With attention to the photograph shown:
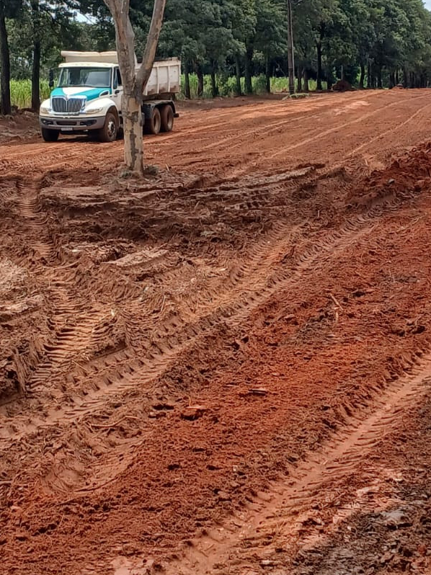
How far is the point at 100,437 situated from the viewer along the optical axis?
20.7 feet

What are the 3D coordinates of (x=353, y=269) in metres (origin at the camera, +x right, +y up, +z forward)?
(1.52, 0.21, 10.71)

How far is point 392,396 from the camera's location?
6.80m

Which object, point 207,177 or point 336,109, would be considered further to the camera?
point 336,109

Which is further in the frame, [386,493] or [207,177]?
[207,177]

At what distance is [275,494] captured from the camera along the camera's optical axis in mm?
5405

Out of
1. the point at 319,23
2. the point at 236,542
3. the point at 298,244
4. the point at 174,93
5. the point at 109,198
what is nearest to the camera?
the point at 236,542

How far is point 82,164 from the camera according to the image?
2130 cm

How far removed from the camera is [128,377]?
24.7ft

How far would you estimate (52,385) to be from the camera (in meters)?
7.32

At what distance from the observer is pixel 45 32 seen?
38148 millimetres

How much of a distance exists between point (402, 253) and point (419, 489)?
20.6ft

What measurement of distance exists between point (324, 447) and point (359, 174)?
43.4ft

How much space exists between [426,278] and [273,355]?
2.87 metres

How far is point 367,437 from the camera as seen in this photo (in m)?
6.13

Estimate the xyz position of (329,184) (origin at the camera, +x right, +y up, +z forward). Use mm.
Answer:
(2032, 1856, 17216)

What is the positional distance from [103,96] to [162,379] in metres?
20.9

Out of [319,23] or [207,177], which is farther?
[319,23]

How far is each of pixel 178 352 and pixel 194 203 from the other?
7.51 meters

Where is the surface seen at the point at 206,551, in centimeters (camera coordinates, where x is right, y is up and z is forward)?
(-4, -127, 482)

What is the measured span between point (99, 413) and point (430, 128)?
23.7 metres

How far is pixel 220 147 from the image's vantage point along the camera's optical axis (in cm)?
2425

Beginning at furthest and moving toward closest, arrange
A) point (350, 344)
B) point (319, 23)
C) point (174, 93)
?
point (319, 23) > point (174, 93) > point (350, 344)
